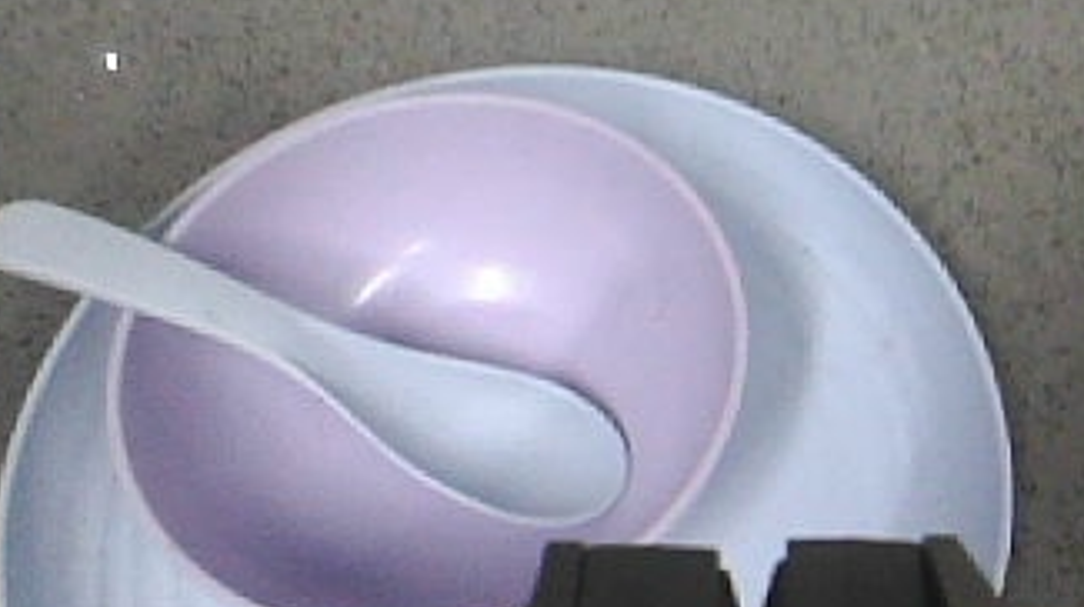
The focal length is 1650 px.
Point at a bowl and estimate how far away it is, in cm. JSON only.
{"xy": [495, 228], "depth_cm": 40.1}
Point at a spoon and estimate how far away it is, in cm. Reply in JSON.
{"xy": [495, 435], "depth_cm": 38.4}
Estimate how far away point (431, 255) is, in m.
0.402
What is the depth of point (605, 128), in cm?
38.0
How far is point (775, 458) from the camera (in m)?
0.381
